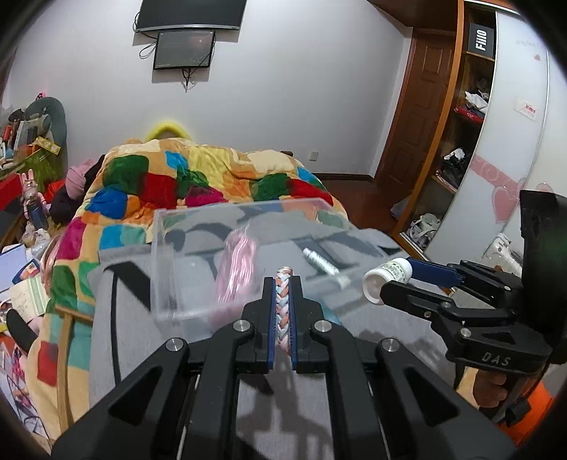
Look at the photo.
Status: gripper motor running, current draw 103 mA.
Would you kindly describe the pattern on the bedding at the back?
Multicoloured patchwork-like blocks
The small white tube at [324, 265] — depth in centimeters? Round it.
Around 30 cm.
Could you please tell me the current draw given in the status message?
The gripper motor's current draw is 103 mA.
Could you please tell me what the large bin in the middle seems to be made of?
Clear plastic
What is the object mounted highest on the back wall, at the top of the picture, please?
It looks like a dark flat screen, such as a television or monitor.
